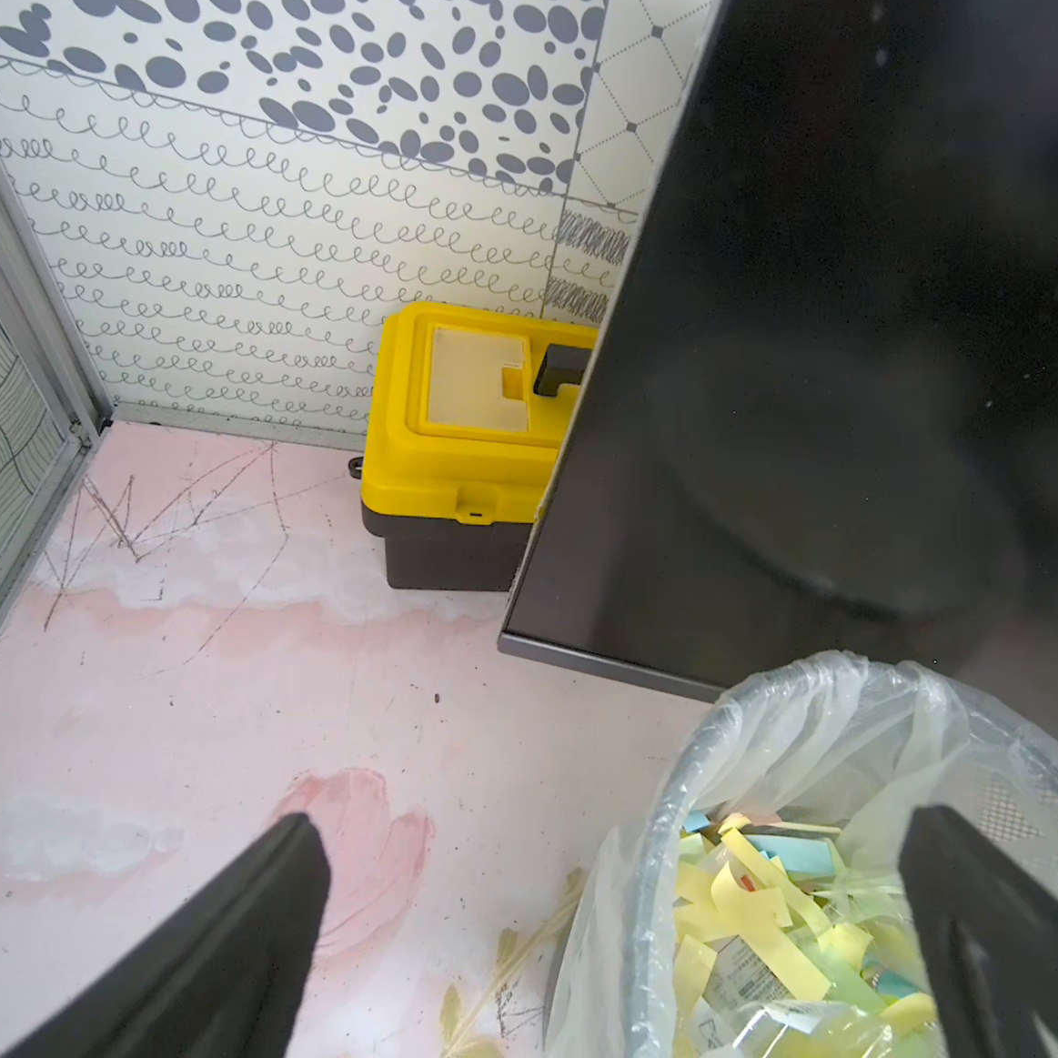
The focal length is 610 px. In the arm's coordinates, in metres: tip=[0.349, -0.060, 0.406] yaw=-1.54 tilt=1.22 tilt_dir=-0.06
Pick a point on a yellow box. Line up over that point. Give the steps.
Yellow box: pixel (460, 449)
Where the gripper would land: (461, 1030)
Error right in the image ≈ -0.058 m
Error up in the image ≈ 0.268 m
Image right, in the arm's axes = (cos(yaw), sin(yaw)) = (cos(-1.54), sin(-1.54)) = (0.031, -1.000)
Image up, in the arm's axes = (-sin(yaw), cos(yaw)) = (1.000, 0.031)
Move = error right × image right + error up × image up = -0.058 × (0.031, -1.000) + 0.268 × (1.000, 0.031) = (0.266, 0.066) m
New position = tip + move = (0.349, -0.060) + (0.266, 0.066) = (0.615, 0.006) m
Distance to move = √(0.266² + 0.066²) = 0.274 m
Lined up before the move (within 0.02 m)? 0.274 ≥ 0.02, so no
